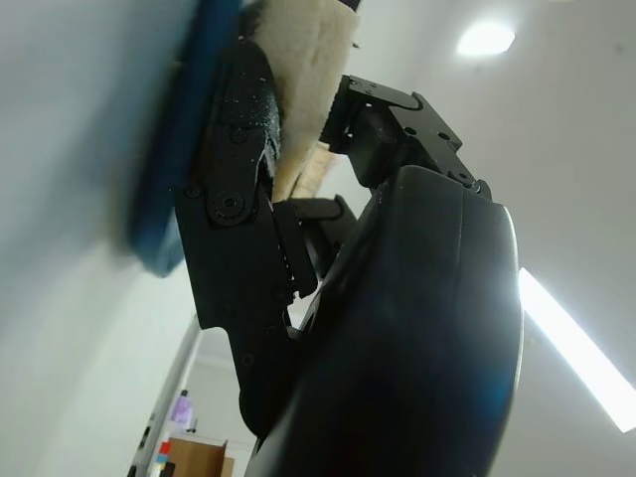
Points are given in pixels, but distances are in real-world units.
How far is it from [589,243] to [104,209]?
2.948 metres

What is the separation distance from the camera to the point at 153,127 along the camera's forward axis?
105 mm

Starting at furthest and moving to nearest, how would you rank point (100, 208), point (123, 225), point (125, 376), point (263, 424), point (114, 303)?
point (125, 376), point (114, 303), point (123, 225), point (100, 208), point (263, 424)

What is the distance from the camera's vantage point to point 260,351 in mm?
72

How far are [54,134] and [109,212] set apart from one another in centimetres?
4.2

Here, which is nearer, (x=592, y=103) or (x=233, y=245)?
(x=233, y=245)

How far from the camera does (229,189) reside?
0.077 metres

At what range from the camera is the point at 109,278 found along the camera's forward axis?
122mm

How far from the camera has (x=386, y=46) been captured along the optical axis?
3.275 m

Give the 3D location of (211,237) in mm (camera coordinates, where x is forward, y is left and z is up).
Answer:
(75, 24, -1)

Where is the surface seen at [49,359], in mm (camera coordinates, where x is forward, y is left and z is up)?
(97, 85, -41)

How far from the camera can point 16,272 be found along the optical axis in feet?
0.217

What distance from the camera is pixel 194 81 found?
0.101 m

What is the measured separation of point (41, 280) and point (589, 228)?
2.979 metres

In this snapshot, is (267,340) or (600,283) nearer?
(267,340)

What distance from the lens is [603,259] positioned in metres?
2.042

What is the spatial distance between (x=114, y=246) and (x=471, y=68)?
4199 mm

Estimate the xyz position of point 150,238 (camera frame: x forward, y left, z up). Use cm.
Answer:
(11.5, 6.0, -0.2)

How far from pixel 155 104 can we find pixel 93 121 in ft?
0.102

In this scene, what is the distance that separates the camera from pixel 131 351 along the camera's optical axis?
0.207 meters

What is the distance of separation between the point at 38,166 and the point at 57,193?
0.035 ft

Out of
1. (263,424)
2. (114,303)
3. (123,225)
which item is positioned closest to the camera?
(263,424)
